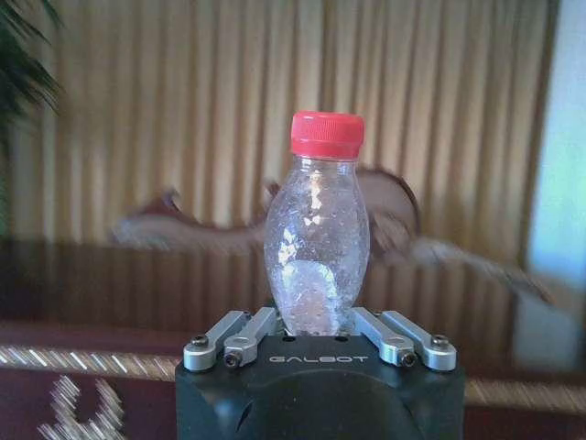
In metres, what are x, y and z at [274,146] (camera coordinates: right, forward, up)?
(-0.102, 2.457, 0.524)

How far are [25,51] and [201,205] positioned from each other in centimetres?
130.8

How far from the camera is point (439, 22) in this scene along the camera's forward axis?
2.383 m

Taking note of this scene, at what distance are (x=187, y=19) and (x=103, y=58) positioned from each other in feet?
2.079

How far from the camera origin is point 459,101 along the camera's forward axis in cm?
242.9

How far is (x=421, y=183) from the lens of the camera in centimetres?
248.5

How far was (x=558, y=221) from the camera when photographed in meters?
1.868

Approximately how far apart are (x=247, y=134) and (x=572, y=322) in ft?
6.932

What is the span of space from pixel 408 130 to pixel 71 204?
2.417 meters

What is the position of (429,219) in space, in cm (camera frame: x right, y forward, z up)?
(98.7, 250.8, 2.2)

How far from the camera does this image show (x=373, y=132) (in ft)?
8.060

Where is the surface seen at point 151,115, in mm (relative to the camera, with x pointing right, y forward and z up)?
(-947, 2456, 736)

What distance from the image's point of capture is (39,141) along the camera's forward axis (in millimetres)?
2479

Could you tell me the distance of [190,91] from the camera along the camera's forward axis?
7.987ft

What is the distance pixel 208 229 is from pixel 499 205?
78.45 inches

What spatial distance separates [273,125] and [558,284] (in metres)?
1.893

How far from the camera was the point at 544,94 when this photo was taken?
2.353 m

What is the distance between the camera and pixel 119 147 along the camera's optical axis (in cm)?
248.3
